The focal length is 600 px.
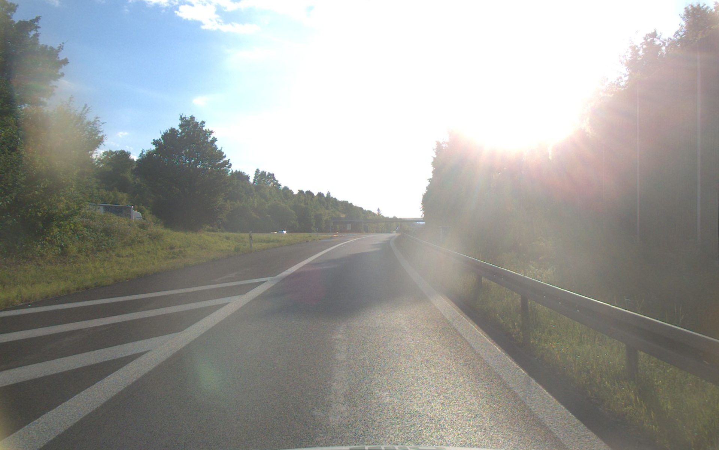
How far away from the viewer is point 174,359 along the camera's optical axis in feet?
21.3

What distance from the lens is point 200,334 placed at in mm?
7969

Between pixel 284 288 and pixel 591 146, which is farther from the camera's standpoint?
pixel 591 146

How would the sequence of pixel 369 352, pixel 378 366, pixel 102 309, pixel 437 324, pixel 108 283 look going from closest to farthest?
1. pixel 378 366
2. pixel 369 352
3. pixel 437 324
4. pixel 102 309
5. pixel 108 283

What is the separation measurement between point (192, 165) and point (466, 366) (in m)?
40.0

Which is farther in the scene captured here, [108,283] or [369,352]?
[108,283]

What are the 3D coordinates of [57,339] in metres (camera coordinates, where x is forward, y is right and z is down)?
(7.58, -3.86, 1.41)

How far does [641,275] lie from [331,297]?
635cm

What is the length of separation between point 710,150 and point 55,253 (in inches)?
712

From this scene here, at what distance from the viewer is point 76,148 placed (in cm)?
2364

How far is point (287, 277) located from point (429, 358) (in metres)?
9.96

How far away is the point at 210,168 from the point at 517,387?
125ft

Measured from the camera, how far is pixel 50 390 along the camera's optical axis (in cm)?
529

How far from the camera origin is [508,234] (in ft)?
77.5

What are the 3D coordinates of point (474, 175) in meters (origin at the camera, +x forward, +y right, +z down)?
(56.87, 10.28, -4.08)

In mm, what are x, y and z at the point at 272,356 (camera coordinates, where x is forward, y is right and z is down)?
(6817, -1049, 1447)

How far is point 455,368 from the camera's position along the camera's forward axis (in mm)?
6417

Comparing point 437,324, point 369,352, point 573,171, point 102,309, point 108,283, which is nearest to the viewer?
point 369,352

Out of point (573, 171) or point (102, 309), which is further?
point (573, 171)

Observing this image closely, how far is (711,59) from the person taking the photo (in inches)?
457

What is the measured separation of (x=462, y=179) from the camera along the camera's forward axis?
56.8 m

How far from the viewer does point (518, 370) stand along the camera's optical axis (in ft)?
21.1

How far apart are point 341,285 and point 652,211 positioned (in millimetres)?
7897
